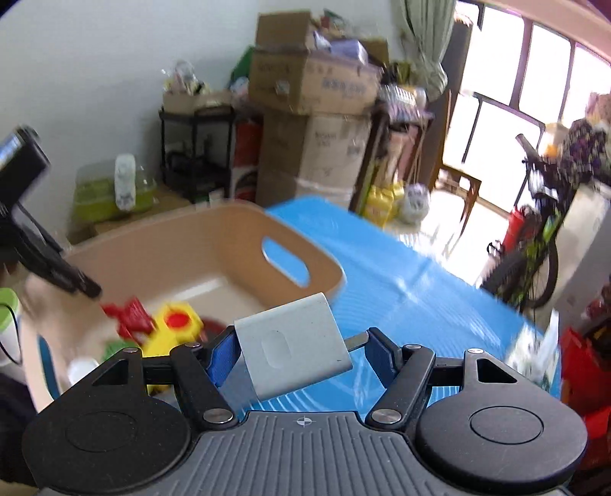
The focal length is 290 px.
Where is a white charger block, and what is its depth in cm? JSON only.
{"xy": [293, 347], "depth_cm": 12.0}
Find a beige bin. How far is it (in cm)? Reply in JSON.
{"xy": [202, 257], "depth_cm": 37.0}
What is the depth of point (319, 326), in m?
0.124
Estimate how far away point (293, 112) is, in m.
0.827
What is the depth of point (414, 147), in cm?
173.7
